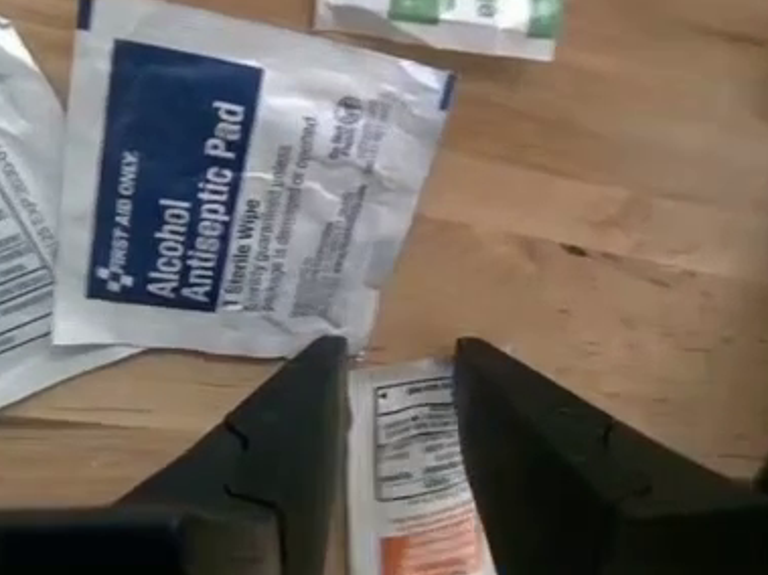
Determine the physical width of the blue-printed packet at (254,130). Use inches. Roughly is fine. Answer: To grasp the blue-printed packet at (254,130), the gripper must open about 2 in.
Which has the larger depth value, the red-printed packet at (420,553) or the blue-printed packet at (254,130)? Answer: Given the red-printed packet at (420,553) and the blue-printed packet at (254,130), the farther one from the lens is the red-printed packet.
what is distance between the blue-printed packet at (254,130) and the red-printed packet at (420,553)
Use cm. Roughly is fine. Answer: The segment joining the blue-printed packet at (254,130) and the red-printed packet at (420,553) has a length of 9 cm.
